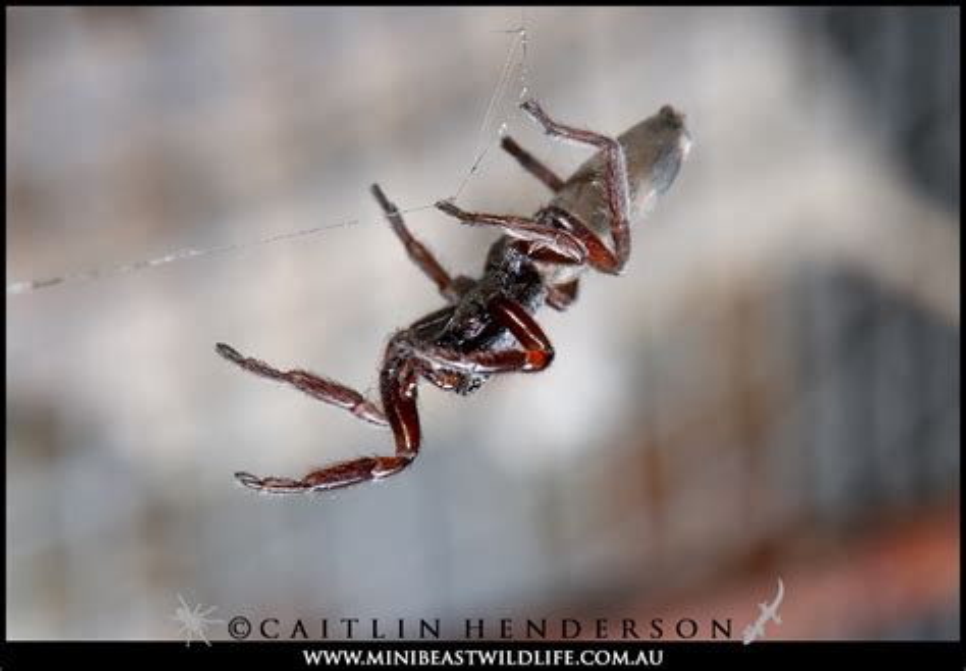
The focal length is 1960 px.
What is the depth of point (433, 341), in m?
0.066
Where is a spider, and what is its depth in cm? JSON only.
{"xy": [502, 288], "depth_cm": 6.8}
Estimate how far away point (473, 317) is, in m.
0.067
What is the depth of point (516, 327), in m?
0.067
